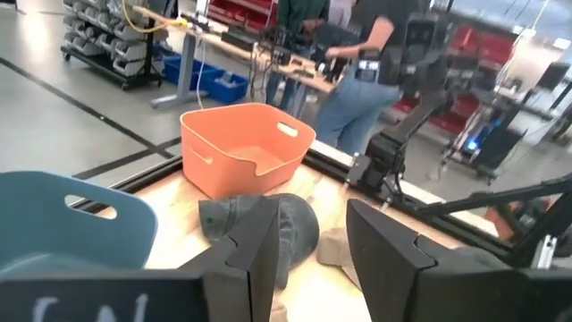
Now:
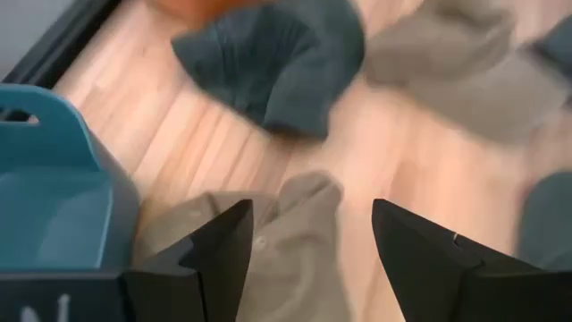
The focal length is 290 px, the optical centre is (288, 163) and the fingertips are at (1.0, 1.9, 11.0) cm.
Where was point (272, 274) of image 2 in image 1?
out of view
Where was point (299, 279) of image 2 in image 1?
out of view
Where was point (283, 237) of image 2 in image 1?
out of view
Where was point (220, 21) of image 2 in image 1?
[233, 199]
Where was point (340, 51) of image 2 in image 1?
[301, 235]
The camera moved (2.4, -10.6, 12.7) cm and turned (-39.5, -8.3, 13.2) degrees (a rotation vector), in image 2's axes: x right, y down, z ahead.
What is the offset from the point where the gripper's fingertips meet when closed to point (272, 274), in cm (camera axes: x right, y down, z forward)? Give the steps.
Same point in image 1: out of view, so can't triangulate
Estimated depth ~ 21.1 cm
Right of the camera = (x - centre x) * depth / focal length = (272 - 288) * 21.1 / 290 = -1.2 cm
Down from the camera = (y - centre y) * depth / focal length = (274 - 163) * 21.1 / 290 = 8.1 cm
Offset = (right, down, depth) - fingertips = (-1.2, 8.1, 21.1) - (1.0, 1.9, 11.0) = (-2.2, 6.2, 10.1) cm
Between the fingers? no
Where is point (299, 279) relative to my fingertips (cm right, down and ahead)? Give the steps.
Same point in image 1: out of view, so can't triangulate
Estimated depth ~ 21.0 cm
Right of the camera = (x - centre x) * depth / focal length = (299 - 288) * 21.0 / 290 = 0.8 cm
Down from the camera = (y - centre y) * depth / focal length = (279 - 163) * 21.0 / 290 = 8.4 cm
Offset = (right, down, depth) - fingertips = (0.8, 8.4, 21.0) - (1.0, 1.9, 11.0) = (-0.2, 6.5, 10.0) cm
Between the fingers? no
